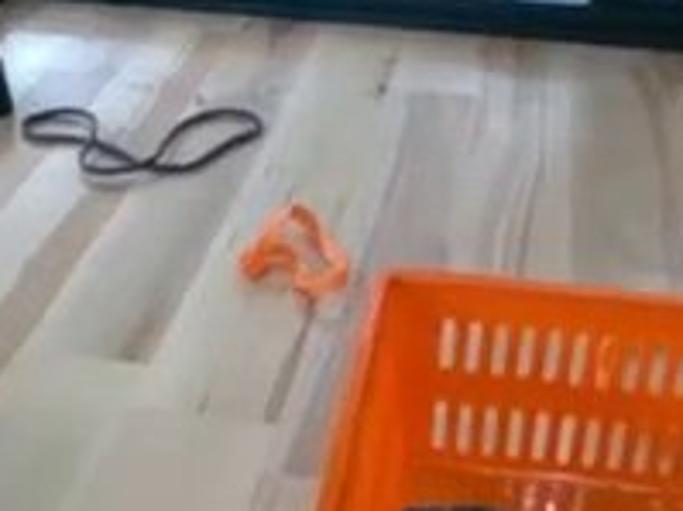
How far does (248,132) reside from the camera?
51.1 centimetres

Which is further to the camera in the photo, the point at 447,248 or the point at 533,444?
the point at 447,248

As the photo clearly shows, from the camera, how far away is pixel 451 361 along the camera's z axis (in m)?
0.301

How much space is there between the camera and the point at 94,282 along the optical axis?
1.299 ft

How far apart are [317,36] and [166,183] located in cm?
18.8

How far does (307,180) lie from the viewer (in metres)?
0.472

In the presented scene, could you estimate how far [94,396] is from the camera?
1.115ft

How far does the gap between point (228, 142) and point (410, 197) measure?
0.297 ft

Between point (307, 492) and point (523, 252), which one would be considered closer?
point (307, 492)

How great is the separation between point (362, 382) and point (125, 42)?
1.311ft

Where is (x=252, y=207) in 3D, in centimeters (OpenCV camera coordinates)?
(-3.5, -1.8, 44.9)

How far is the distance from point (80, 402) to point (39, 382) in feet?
0.058

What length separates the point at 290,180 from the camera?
471 mm

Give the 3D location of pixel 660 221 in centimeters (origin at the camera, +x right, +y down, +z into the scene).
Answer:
(12.8, -1.3, 44.9)

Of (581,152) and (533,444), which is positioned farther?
(581,152)

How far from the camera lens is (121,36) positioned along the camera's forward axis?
2.003 feet

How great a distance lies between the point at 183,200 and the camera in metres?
0.453

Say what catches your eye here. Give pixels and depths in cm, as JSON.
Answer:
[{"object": "orange basket", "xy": [622, 481], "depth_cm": 30.3}]
